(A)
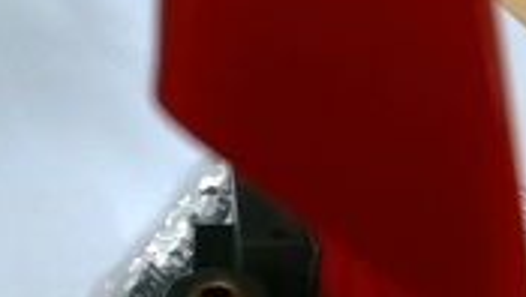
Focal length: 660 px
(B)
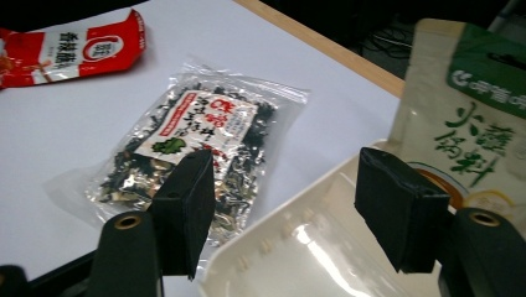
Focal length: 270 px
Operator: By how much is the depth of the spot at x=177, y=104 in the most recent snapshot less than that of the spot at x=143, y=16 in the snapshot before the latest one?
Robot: 0.122 meters
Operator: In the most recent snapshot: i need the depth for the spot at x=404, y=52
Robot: 1.712 meters
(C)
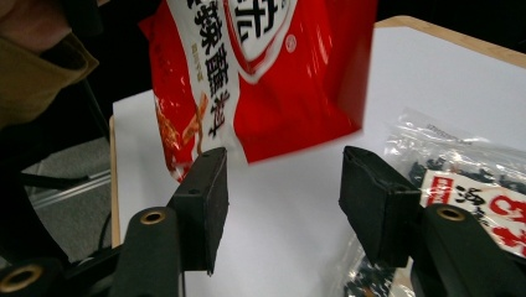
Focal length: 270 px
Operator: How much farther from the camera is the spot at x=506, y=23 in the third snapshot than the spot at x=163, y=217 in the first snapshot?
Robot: 0.814 meters
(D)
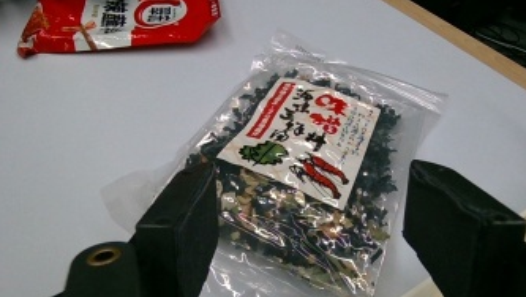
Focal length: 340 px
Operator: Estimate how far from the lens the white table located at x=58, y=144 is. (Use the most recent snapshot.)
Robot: 0.299 meters
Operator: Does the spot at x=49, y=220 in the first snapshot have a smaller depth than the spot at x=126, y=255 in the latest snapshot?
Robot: no
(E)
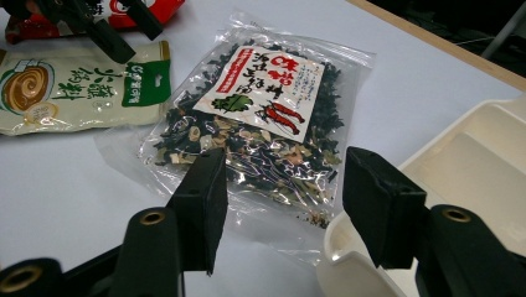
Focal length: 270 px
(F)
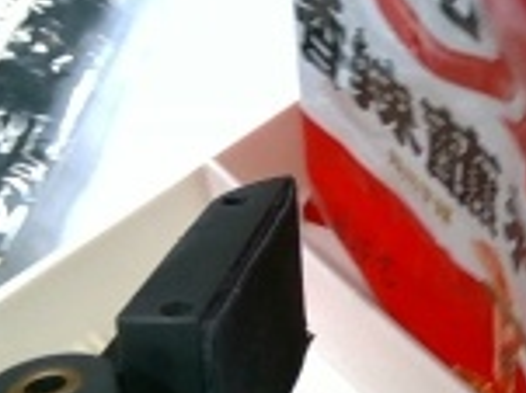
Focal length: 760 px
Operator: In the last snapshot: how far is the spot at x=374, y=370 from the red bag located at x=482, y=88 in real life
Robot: 0.109 meters
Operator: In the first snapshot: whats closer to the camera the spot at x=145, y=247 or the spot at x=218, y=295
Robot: the spot at x=218, y=295
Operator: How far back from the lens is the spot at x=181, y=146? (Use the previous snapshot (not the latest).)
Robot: 0.217 meters
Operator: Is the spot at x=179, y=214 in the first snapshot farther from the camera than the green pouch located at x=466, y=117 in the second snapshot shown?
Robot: yes
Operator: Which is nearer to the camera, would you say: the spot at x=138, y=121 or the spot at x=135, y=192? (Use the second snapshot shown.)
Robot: the spot at x=135, y=192
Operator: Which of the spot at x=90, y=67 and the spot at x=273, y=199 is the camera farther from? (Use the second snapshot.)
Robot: the spot at x=90, y=67
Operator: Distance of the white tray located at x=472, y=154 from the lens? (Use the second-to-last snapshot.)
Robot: 0.188 meters
